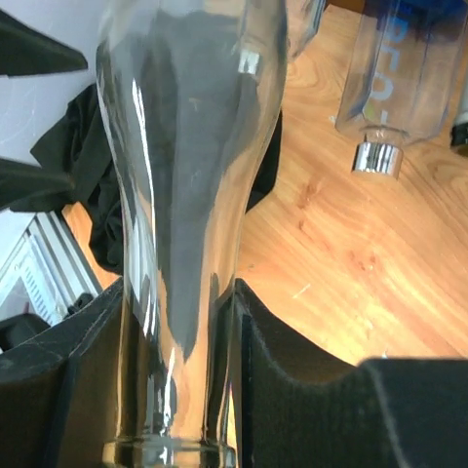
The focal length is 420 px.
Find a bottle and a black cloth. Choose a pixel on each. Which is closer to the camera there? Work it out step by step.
Bottle: pixel (411, 29), depth: about 30.1 cm
Black cloth: pixel (58, 153), depth: about 63.3 cm
Comparison: 30.1 < 63.3
Answer: bottle
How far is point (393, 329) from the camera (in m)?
0.350
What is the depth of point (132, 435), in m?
0.114
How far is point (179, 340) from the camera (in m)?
0.112
